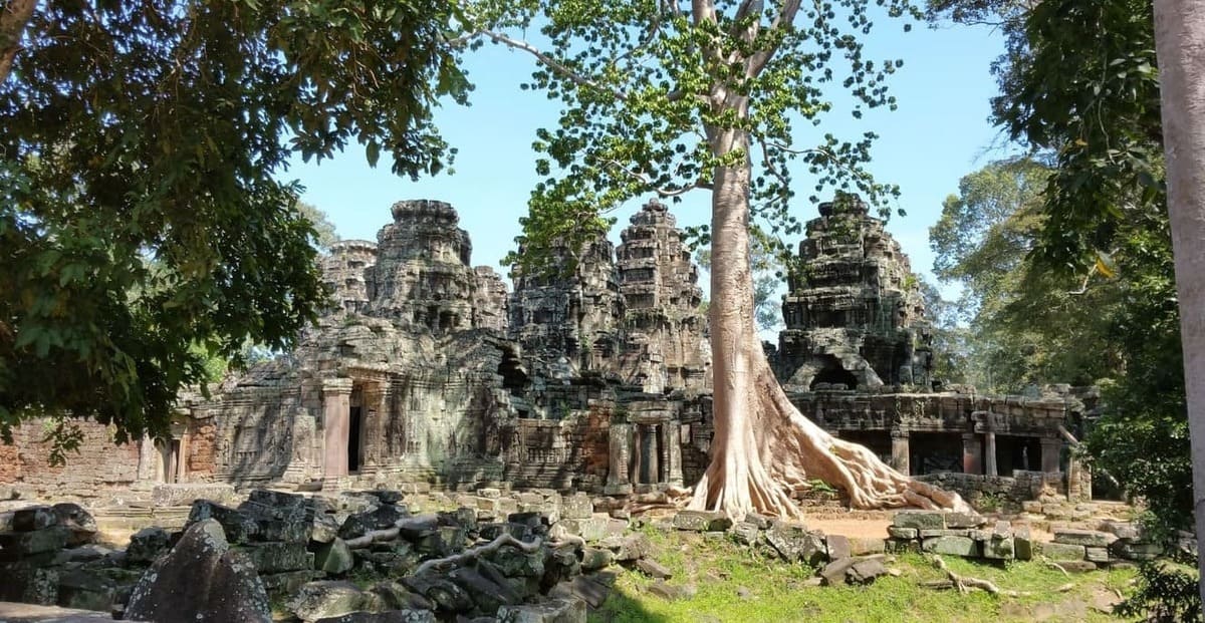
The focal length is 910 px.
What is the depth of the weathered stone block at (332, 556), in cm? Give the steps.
Edge pixels: (316, 556), (353, 556)
Real size ~ 26.6 cm
Size in pixels = 353 - 316 = 37 px
Distance = focal length * real size / size in pixels = 910 * 26.6 / 37 = 654.2 cm
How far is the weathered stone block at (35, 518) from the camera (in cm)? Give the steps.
Edge pixels: (9, 522), (56, 515)
Real size ~ 36.2 cm
Size in pixels = sqrt((56 - 9)**2 + (522 - 515)**2) = 48 px
Distance = focal length * real size / size in pixels = 910 * 36.2 / 48 = 686.3 cm
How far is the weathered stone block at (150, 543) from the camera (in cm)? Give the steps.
Edge pixels: (126, 561), (166, 528)
Real size ~ 36.9 cm
Size in pixels = sqrt((166 - 126)**2 + (561 - 528)**2) = 52 px
Distance = focal length * real size / size in pixels = 910 * 36.9 / 52 = 645.8 cm
